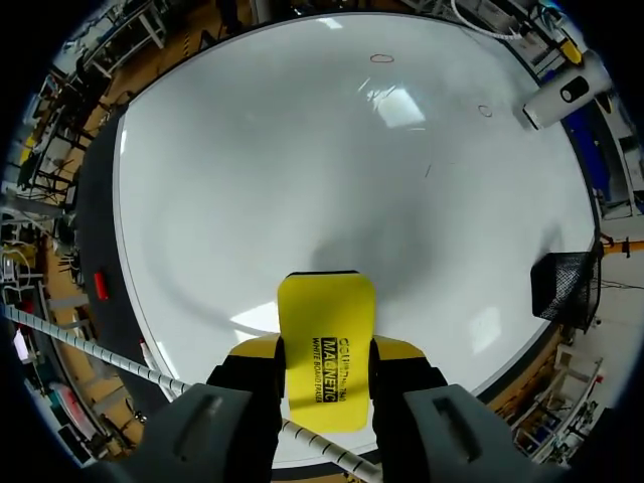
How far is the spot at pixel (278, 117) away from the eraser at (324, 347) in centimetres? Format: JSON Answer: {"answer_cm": 19.5}
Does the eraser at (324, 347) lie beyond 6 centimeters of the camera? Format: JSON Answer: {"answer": true}
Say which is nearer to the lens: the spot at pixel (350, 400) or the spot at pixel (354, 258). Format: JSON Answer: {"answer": "spot at pixel (350, 400)"}
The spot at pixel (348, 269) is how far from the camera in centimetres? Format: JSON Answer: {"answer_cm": 16.7}
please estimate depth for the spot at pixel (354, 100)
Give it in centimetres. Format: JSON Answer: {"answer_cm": 17.5}
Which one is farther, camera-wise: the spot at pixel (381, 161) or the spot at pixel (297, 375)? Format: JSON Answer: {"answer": "spot at pixel (381, 161)"}
